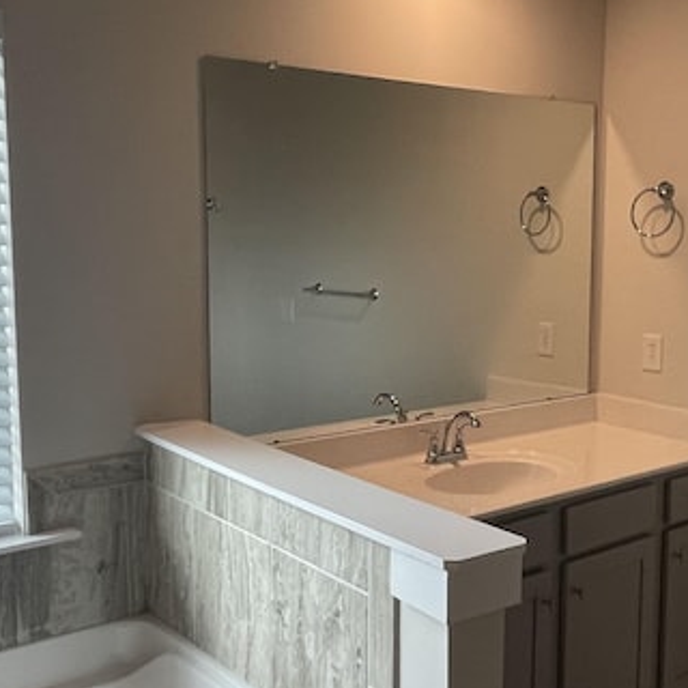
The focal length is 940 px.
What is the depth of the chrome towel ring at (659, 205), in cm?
307.4
